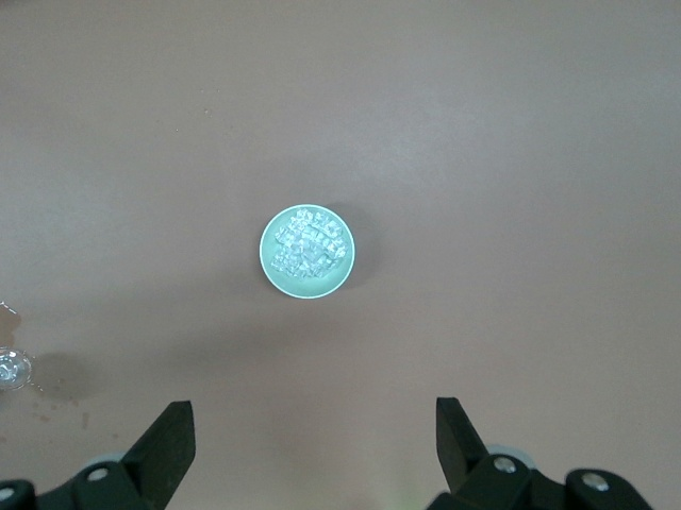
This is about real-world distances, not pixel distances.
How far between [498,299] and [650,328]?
253 mm

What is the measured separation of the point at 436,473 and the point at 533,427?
0.178 m

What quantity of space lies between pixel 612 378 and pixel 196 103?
784 mm

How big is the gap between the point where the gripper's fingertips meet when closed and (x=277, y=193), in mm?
494

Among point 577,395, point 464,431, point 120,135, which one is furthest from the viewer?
point 577,395

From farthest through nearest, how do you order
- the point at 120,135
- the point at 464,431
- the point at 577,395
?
the point at 577,395 > the point at 120,135 > the point at 464,431

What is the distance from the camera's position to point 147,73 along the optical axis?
1.969 feet

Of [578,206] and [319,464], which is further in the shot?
[319,464]

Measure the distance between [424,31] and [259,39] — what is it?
0.239 meters

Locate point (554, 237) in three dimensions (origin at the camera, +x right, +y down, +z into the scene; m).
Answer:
(0.327, -0.030, 0.632)

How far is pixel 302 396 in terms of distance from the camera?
0.668 meters

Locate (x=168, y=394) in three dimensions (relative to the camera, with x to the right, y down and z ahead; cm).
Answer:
(-28.5, 22.6, 66.8)

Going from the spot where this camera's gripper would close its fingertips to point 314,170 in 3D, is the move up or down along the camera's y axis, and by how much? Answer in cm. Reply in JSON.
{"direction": "up", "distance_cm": 18.9}

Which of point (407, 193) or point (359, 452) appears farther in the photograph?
point (359, 452)

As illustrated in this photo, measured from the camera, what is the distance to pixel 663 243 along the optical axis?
633 mm

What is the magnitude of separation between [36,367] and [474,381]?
2.329 feet

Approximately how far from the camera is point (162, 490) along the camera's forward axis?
0.122 m

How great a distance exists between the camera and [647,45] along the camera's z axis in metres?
0.593

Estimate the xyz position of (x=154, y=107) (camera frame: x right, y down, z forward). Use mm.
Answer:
(-279, -221, 607)

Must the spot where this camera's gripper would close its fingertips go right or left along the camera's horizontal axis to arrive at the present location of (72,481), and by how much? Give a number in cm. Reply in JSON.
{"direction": "left", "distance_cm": 5.7}

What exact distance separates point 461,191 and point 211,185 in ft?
1.243

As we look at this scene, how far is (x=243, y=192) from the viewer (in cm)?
62.4

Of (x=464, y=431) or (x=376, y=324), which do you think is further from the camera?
(x=376, y=324)

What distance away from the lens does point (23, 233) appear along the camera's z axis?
24.87 inches

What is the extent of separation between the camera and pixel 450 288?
0.643 meters

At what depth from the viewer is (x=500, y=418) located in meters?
0.674

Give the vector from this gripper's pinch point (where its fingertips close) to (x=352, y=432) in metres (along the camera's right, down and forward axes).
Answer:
(0.027, 0.232, 0.514)
